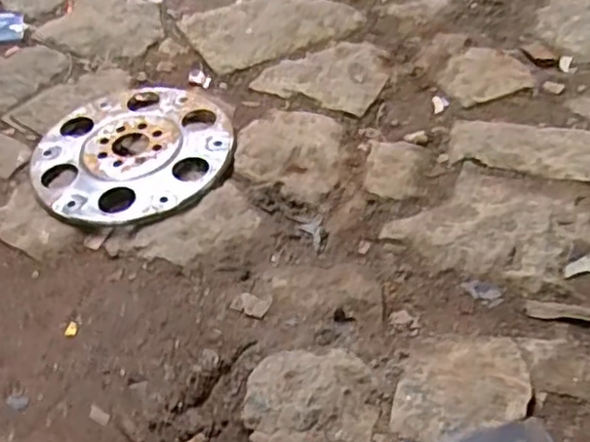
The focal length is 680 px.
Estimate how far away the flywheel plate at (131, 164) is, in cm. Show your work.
Endpoints: (28, 171), (235, 136)
Actual size ≈ 28.2 cm
Size in pixels = √((235 - 28)² + (171 - 136)²) = 210 px
Distance = focal length · actual size / size in pixels = 680 · 28.2 / 210 = 91.3 cm
